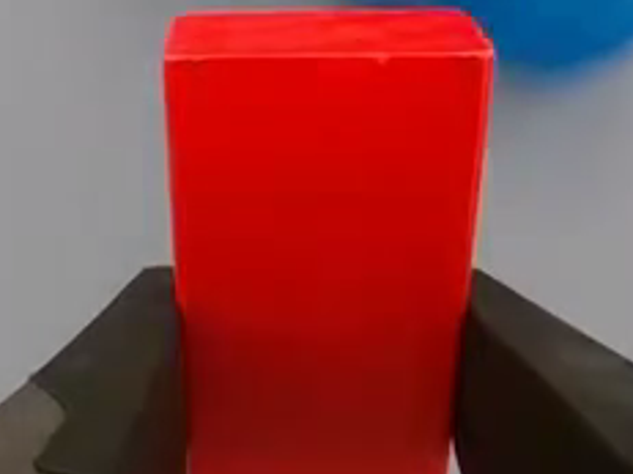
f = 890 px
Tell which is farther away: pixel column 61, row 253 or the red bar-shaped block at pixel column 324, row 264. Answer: pixel column 61, row 253
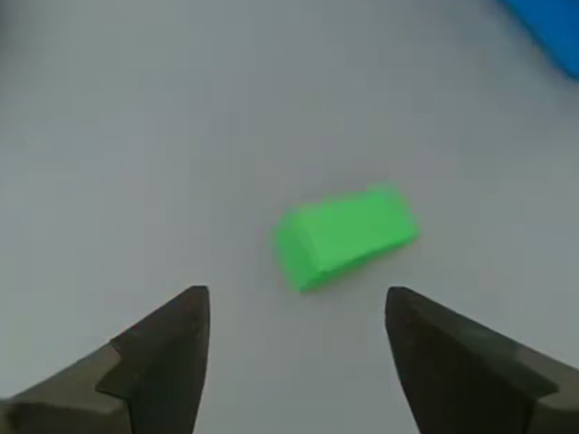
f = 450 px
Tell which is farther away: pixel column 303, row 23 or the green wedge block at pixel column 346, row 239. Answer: pixel column 303, row 23
